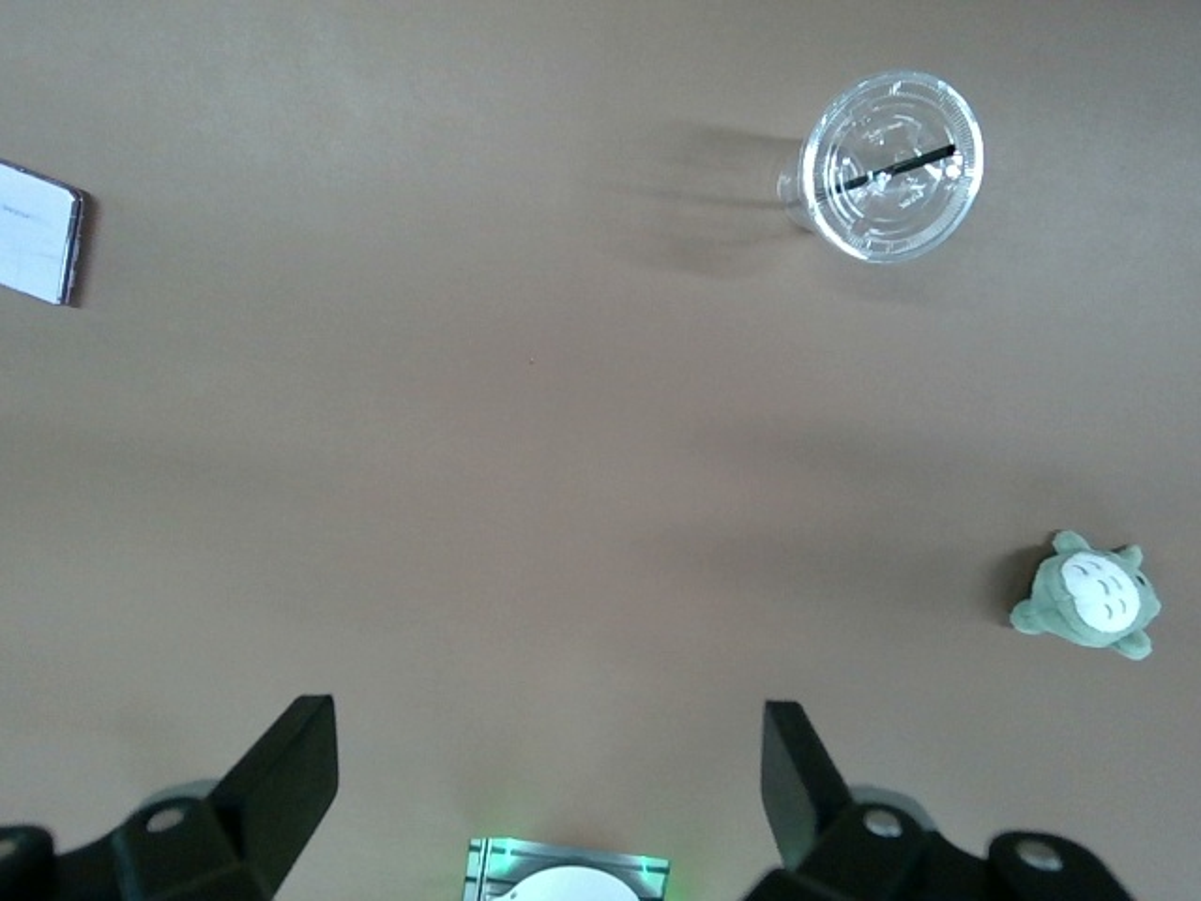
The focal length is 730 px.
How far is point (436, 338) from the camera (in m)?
0.56
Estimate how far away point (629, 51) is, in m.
0.50
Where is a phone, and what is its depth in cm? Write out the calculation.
Location: (38, 229)
Edges: (33, 297), (43, 177)
Apparent size = sqrt((43 - 33)^2 + (297 - 177)^2) = 120 px
Actual size: about 8.6 cm
Distance from the camera = focal length * actual size / apparent size = 730 * 8.6 / 120 = 52.3 cm
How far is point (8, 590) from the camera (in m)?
0.62
